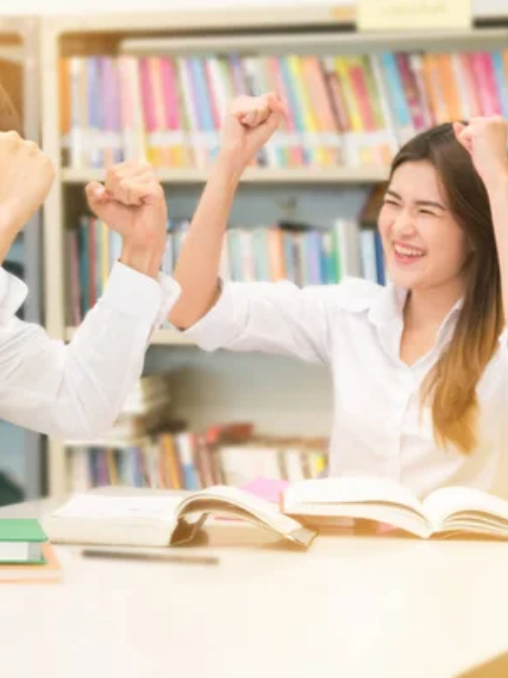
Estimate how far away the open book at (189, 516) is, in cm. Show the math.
Edges: (41, 526), (311, 530)
Actual span ~ 30.1 cm
Span in pixels = sqrt((311 - 41)**2 + (530 - 526)**2) = 270 px
Focal length ~ 2980 px
Distance from the camera = focal length * actual span / span in pixels = 2980 * 30.1 / 270 = 332.2 cm
